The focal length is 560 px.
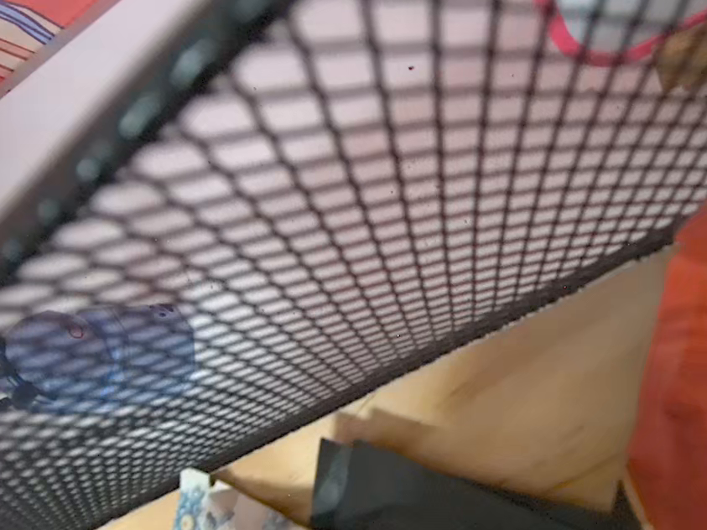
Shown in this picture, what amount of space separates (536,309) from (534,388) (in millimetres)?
14

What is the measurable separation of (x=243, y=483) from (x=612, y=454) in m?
0.094

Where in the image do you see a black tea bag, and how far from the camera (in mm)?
(437, 506), 109 mm

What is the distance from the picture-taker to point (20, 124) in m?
0.541

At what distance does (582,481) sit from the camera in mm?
94

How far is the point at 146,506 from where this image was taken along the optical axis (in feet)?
0.549

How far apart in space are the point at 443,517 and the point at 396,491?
1.2 centimetres

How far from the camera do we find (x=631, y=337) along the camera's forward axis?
0.300 feet

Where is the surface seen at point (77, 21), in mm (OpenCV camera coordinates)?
(-218, -185, 516)

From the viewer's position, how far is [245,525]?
136mm

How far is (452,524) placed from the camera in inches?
4.18

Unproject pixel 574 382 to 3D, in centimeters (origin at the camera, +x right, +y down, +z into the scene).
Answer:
(4.0, 2.0, 9.7)

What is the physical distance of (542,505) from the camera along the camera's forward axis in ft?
0.322

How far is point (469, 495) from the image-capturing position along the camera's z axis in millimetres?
105
